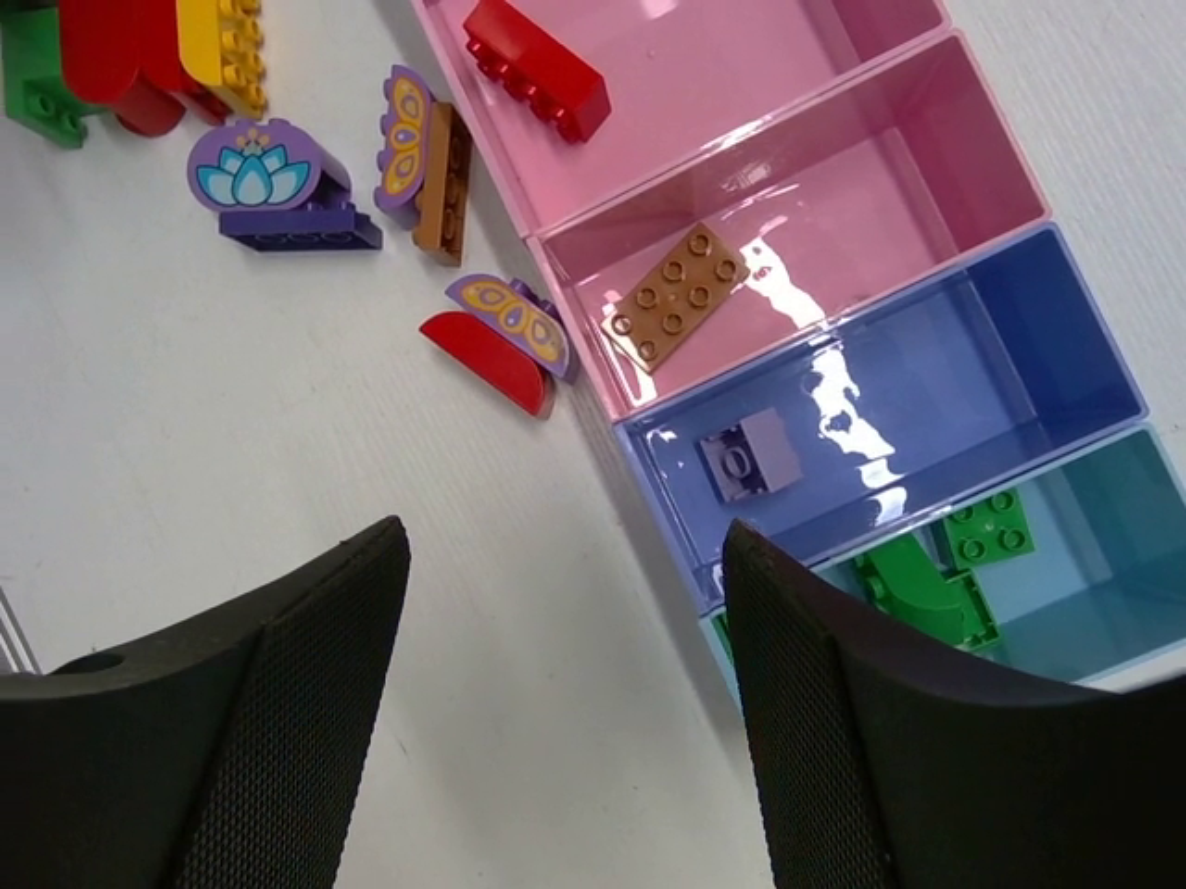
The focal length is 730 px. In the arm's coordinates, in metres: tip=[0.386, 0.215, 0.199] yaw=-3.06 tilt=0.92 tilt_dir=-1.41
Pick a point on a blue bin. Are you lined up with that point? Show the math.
Blue bin: at (973, 378)
Spot straight below the gripper: (622, 502)
Error right in the image ≈ 0.153 m
Error up in the image ≈ 0.056 m
Image right, in the arm's axes = (cos(yaw), sin(yaw)) = (cos(-3.06), sin(-3.06)) = (-0.997, -0.082)
Image up, in the arm's axes = (-sin(yaw), cos(yaw)) = (0.082, -0.997)
Move = error right × image right + error up × image up = 0.153 × (-0.997, -0.082) + 0.056 × (0.082, -0.997) = (-0.148, -0.068) m
Target = tip + move = (0.386, 0.215) + (-0.148, -0.068) = (0.238, 0.147) m
Length of the move = √((-0.148)² + (-0.068)²) = 0.163 m
Lined up (within 0.02 m)? 0.163 ≥ 0.02, so no
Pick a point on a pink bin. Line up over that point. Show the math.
Pink bin: at (829, 130)
Spot straight below the gripper: (622, 502)
Error right in the image ≈ 0.084 m
Error up in the image ≈ 0.150 m
Image right, in the arm's axes = (cos(yaw), sin(yaw)) = (cos(-3.06), sin(-3.06)) = (-0.997, -0.082)
Image up, in the arm's axes = (-sin(yaw), cos(yaw)) = (0.082, -0.997)
Move = error right × image right + error up × image up = 0.084 × (-0.997, -0.082) + 0.150 × (0.082, -0.997) = (-0.071, -0.156) m
Target = tip + move = (0.386, 0.215) + (-0.071, -0.156) = (0.315, 0.059) m
Length of the move = √((-0.071)² + (-0.156)²) = 0.171 m
Lined up to begin with (within 0.02 m)? 0.171 ≥ 0.02, so no
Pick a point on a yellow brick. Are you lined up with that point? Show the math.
Yellow brick: at (219, 36)
Spot straight below the gripper: (622, 502)
Error right in the image ≈ -0.179 m
Error up in the image ≈ 0.208 m
Image right, in the arm's axes = (cos(yaw), sin(yaw)) = (cos(-3.06), sin(-3.06)) = (-0.997, -0.082)
Image up, in the arm's axes = (-sin(yaw), cos(yaw)) = (0.082, -0.997)
Move = error right × image right + error up × image up = -0.179 × (-0.997, -0.082) + 0.208 × (0.082, -0.997) = (0.196, -0.193) m
Target = tip + move = (0.386, 0.215) + (0.196, -0.193) = (0.582, 0.022) m
Length of the move = √(0.196² + (-0.193)²) = 0.275 m
Lined up (within 0.02 m)? 0.275 ≥ 0.02, so no
